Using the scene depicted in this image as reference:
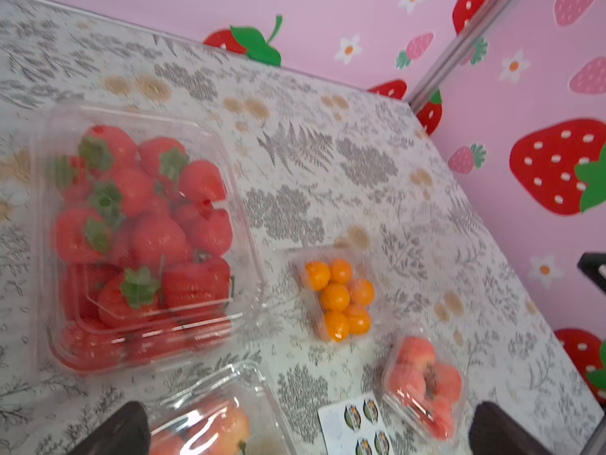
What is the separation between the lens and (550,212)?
650mm

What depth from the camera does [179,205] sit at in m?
0.286

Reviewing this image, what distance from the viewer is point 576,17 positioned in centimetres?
60.8

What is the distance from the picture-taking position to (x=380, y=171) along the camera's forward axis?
60.5cm

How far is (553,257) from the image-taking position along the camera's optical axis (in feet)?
2.124

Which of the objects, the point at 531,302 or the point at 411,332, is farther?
the point at 531,302

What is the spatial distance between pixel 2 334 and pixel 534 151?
83.9cm

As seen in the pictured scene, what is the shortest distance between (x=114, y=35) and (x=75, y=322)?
39.2cm

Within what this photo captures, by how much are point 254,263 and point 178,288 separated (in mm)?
122

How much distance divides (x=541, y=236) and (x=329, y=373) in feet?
1.867

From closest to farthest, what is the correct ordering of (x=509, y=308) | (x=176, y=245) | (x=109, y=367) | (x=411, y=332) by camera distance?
(x=109, y=367) < (x=176, y=245) < (x=411, y=332) < (x=509, y=308)

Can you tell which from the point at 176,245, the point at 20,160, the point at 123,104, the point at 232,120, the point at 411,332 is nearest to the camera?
the point at 176,245

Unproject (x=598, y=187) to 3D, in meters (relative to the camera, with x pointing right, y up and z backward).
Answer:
(0.536, 0.068, -0.587)

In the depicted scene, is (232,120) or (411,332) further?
(232,120)

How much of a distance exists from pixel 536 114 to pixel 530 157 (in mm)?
82

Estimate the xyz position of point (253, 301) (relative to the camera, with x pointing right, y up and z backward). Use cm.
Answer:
(-5.0, -7.1, -34.7)

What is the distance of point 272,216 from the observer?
0.420 m

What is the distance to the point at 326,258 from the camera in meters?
0.425

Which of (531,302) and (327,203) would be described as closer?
(327,203)

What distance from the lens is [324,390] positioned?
13.18 inches

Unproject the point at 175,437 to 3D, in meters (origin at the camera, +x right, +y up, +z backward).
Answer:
(-0.088, -0.136, -0.238)

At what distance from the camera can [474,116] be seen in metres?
0.772

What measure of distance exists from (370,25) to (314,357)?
1.910 ft
